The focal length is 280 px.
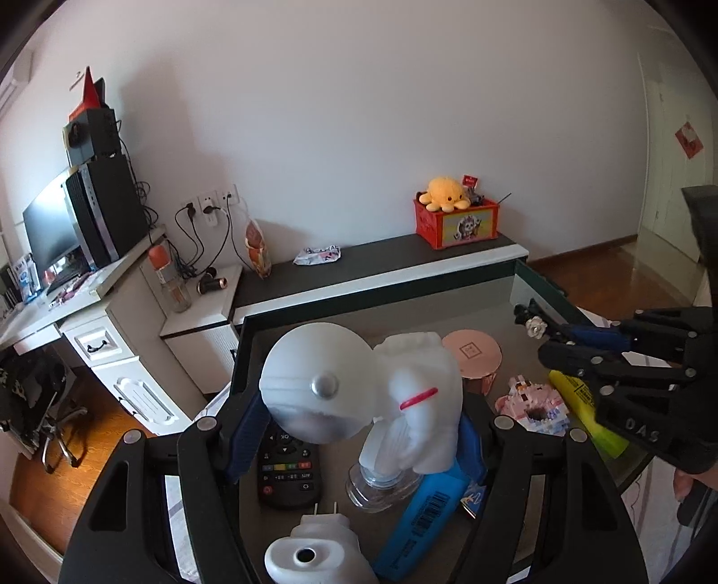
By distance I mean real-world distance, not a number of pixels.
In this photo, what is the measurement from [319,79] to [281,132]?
0.266 meters

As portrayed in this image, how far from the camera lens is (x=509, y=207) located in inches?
50.26

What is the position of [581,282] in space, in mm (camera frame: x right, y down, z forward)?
(1512, -88, 1361)

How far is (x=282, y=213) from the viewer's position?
108.4 centimetres

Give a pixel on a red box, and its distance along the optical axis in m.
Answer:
[456,222], 1.023 m

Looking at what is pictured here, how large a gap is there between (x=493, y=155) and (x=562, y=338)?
4.333ft

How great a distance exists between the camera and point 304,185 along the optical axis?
1.043 meters

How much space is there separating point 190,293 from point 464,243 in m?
1.154

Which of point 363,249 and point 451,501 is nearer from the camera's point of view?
point 451,501

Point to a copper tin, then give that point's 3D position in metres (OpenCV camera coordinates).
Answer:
[473, 359], at (0.079, 0.041, 0.165)

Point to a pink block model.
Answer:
[533,409]

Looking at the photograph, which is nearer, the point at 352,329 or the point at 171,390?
the point at 352,329

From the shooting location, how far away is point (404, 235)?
124.1 centimetres

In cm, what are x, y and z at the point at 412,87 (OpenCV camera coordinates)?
(24.9, -86.4, 89.2)

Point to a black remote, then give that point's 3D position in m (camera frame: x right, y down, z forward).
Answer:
(287, 471), at (-0.044, 0.118, 0.156)

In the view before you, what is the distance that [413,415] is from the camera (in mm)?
77

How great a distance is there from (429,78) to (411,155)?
380 millimetres

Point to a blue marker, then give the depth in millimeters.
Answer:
(422, 526), 108 millimeters

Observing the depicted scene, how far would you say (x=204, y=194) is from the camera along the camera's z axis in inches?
37.87

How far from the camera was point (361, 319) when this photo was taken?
255mm

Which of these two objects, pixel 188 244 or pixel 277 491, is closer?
pixel 277 491

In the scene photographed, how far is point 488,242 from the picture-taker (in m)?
1.075

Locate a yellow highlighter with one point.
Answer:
(588,413)
